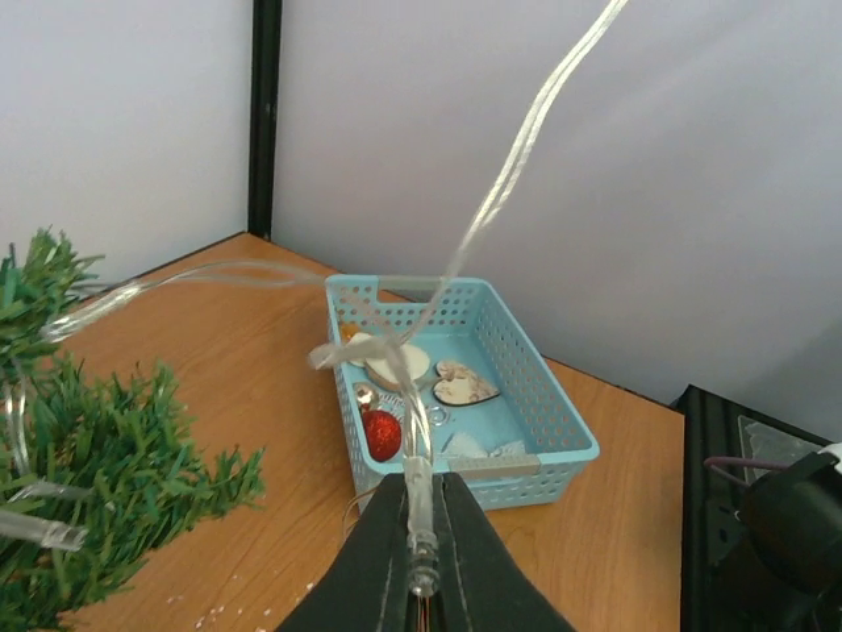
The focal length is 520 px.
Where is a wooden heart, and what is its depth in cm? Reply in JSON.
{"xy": [461, 387], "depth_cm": 59.7}
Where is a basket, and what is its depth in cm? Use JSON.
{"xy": [475, 329], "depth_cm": 67.5}
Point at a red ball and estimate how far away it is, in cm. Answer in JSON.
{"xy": [382, 427], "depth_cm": 47.1}
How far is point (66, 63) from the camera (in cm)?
52.3
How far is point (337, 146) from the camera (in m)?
0.78
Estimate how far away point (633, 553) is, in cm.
46.0
